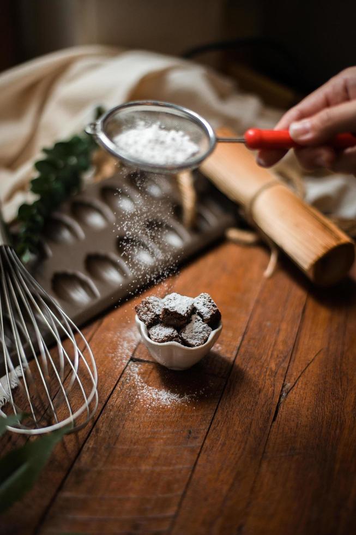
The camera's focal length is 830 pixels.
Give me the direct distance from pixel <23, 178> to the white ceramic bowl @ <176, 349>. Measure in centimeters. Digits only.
27.3
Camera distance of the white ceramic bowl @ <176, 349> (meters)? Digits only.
0.564
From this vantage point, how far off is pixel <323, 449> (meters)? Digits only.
0.557
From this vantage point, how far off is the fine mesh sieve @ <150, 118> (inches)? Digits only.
25.6
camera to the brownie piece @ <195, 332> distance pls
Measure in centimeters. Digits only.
56.9
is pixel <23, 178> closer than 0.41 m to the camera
no
